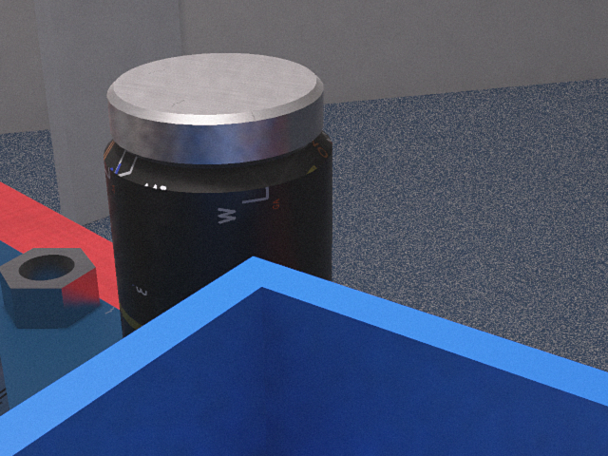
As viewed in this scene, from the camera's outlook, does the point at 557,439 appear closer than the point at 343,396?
Yes

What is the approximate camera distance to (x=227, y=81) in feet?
0.911

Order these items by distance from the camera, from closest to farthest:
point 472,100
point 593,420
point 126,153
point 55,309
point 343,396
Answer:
1. point 593,420
2. point 343,396
3. point 126,153
4. point 55,309
5. point 472,100

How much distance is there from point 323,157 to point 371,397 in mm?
78

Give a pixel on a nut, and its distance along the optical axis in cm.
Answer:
[52, 294], 35.4 cm

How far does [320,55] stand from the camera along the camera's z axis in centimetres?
340.3

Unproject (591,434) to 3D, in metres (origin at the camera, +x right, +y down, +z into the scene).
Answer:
(0.058, 0.041, 0.196)

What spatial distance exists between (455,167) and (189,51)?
996 millimetres

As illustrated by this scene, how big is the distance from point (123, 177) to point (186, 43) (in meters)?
3.078

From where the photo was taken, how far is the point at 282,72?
28.5 cm

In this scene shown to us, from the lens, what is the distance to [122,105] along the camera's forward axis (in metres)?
0.262

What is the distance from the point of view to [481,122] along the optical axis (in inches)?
130.00

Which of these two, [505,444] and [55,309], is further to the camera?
[55,309]

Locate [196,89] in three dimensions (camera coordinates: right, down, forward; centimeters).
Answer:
(-3.0, -3.8, 27.1)

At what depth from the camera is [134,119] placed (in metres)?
0.258

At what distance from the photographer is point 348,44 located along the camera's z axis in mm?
3410

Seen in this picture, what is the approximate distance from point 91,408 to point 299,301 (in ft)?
0.188

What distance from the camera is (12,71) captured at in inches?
124.44
